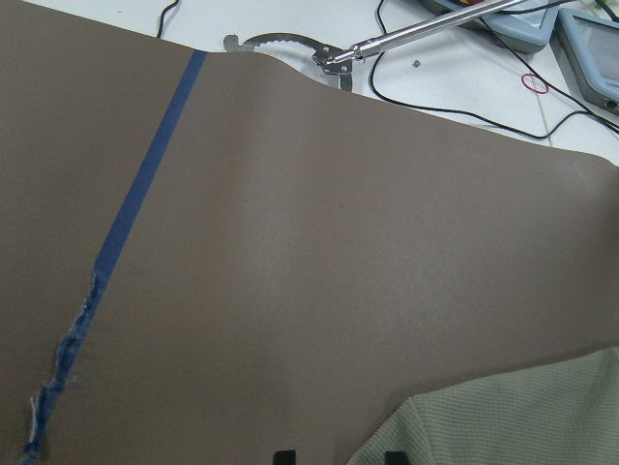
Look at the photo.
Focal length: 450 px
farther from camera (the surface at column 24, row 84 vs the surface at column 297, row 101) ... the surface at column 297, row 101
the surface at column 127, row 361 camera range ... 0.21 m
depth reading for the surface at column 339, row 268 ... 0.26 m
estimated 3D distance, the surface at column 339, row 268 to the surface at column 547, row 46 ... 0.65 m
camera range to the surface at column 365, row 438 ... 0.21 m
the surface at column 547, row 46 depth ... 0.70 m
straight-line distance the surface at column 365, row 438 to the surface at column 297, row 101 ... 0.23 m
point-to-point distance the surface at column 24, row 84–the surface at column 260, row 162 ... 0.16 m
